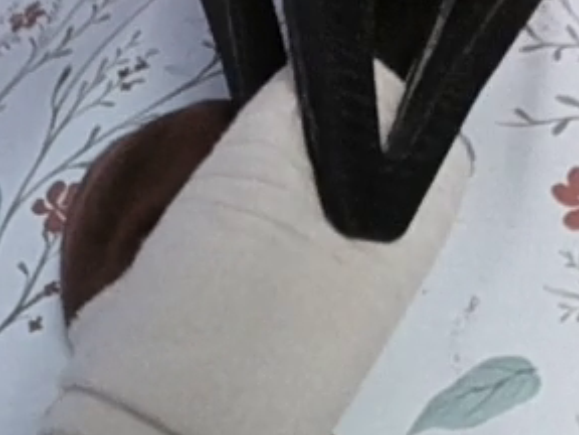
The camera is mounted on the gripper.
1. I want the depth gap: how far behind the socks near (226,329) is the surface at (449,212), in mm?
Estimated 36 mm.
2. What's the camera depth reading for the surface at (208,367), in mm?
About 97 mm from the camera.
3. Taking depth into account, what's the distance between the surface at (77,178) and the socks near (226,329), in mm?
Somewhere around 91 mm.
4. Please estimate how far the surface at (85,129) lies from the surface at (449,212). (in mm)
It comes to 103 mm.
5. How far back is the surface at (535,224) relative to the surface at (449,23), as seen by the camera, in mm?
Estimated 26 mm.
